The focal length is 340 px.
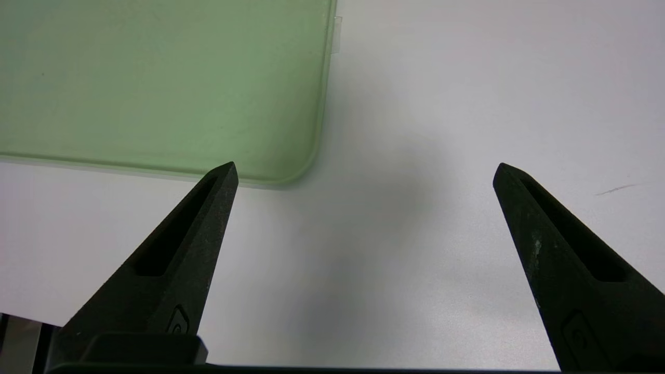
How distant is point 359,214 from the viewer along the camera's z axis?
0.806 feet

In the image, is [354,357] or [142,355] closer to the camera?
[142,355]

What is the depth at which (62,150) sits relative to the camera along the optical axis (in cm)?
31.2

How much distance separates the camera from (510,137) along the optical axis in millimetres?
229

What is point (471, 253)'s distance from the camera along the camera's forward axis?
0.23 meters

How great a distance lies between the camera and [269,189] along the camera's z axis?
0.863 feet

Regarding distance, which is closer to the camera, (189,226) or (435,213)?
(189,226)

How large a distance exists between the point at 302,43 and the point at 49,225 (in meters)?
0.28

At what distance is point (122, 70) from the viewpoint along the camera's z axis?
0.31 m

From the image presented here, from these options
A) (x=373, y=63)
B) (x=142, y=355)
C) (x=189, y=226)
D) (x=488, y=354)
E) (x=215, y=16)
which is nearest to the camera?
(x=142, y=355)

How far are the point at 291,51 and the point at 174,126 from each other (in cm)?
11.8

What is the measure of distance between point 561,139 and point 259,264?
9.07 inches

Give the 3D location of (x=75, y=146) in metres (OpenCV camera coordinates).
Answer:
(-0.240, -0.040, 0.309)

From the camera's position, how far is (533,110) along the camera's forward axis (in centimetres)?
22.8

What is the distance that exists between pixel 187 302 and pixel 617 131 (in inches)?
10.42

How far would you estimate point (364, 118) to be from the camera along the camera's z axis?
253mm

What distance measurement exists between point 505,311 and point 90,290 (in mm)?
332

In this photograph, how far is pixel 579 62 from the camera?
225 millimetres

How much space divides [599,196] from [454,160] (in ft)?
0.30

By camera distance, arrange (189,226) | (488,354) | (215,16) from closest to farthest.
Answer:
(189,226) < (488,354) < (215,16)

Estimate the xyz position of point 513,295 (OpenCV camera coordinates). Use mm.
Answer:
(116, 69, 218)

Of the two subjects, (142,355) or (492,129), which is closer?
(142,355)

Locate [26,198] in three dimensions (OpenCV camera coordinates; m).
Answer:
(-0.292, 0.008, 0.316)
